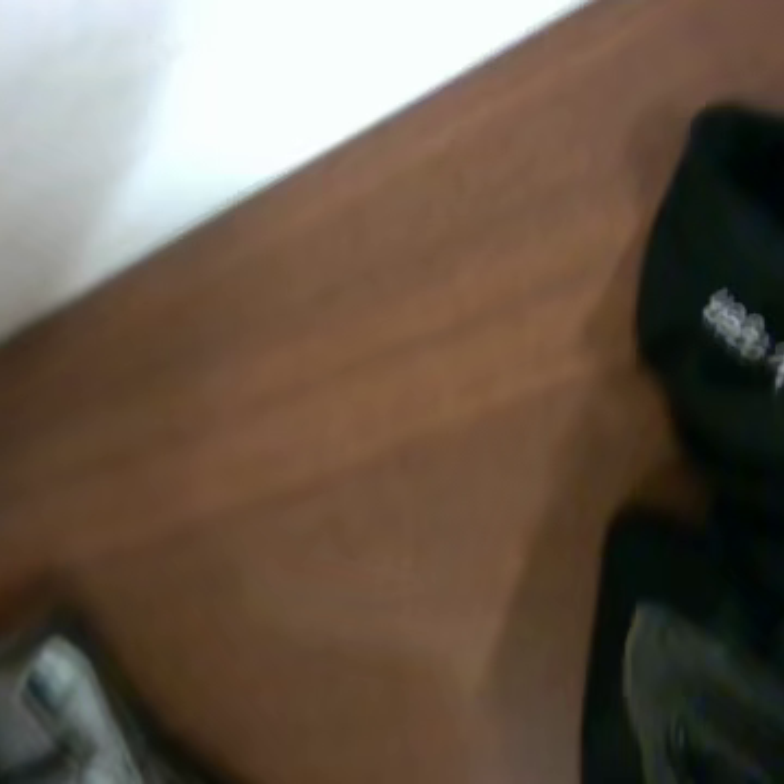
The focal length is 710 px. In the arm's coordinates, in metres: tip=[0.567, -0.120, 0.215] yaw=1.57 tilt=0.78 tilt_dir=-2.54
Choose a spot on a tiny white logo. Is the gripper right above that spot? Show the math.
Tiny white logo: pixel (739, 327)
Where the gripper would land: (553, 558)
Gap right in the image ~ 0.069 m
Gap up in the image ~ 0.083 m
Image right, in the arm's axes = (cos(yaw), sin(yaw)) = (cos(1.57), sin(1.57)) = (0.001, 1.000)
Image up, in the arm's axes = (-sin(yaw), cos(yaw)) = (-1.000, 0.001)
Move = gap right * image right + gap up * image up = 0.069 * (0.001, 1.000) + 0.083 * (-1.000, 0.001) = (-0.083, 0.069) m
New position = tip + move = (0.567, -0.120) + (-0.083, 0.069) = (0.484, -0.051) m
Length of the move = sqrt((-0.083)**2 + 0.069**2) = 0.108 m
Lined up (within 0.02 m)? 0.108 >= 0.02, so no
